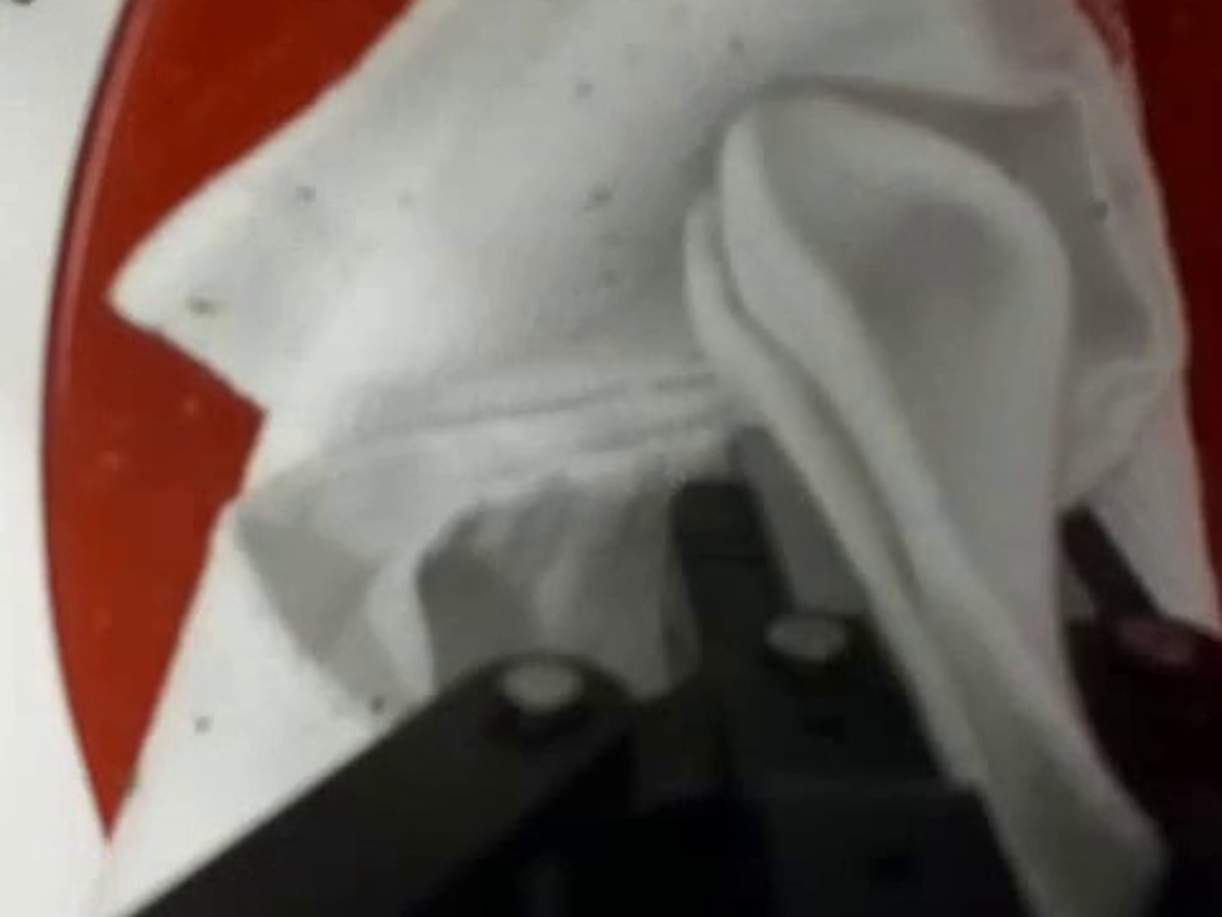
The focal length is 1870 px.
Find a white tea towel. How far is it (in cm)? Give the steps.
Position in the image: (716, 187)
Edges: (141, 250), (1167, 255)
Size in pixels = sqrt((1167 - 141)^2 + (255 - 250)^2) = 1026 px
Physical size: about 8.4 cm
Distance from the camera = focal length * physical size / size in pixels = 1870 * 8.4 / 1026 = 15.3 cm
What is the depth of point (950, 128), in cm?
14.3
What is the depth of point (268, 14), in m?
0.160
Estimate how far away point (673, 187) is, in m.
0.145
